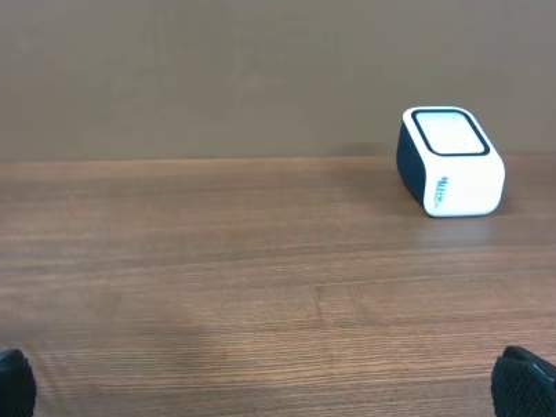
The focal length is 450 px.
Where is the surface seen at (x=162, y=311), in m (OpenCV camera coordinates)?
(-0.093, 0.082, 0.356)

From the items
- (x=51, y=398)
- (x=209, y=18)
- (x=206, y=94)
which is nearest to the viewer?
(x=51, y=398)

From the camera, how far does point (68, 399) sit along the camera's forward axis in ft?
0.924

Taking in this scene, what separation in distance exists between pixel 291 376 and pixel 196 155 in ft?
1.263

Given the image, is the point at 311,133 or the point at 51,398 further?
the point at 311,133

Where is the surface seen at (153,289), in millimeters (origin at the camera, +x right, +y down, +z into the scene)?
(-106, 69, 379)

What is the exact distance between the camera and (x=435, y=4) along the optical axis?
54.6 cm

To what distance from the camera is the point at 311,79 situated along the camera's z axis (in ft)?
1.901

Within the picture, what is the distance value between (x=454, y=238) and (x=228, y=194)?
253 millimetres

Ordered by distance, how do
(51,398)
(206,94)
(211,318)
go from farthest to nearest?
1. (206,94)
2. (211,318)
3. (51,398)

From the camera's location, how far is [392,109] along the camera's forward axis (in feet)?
2.006

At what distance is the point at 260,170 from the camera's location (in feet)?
1.927

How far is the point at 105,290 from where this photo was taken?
37.6cm

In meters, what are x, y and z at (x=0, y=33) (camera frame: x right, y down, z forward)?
(-0.326, -0.205, 0.517)

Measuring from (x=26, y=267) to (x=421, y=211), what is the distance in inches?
15.97

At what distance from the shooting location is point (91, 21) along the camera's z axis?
520 millimetres

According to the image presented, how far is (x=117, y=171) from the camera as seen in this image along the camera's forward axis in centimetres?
57.4

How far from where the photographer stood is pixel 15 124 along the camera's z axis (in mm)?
573

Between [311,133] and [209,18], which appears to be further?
[311,133]

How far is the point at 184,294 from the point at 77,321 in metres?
0.084

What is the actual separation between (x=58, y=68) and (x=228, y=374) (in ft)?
1.446

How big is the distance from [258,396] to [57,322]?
0.171m

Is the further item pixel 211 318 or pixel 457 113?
pixel 457 113
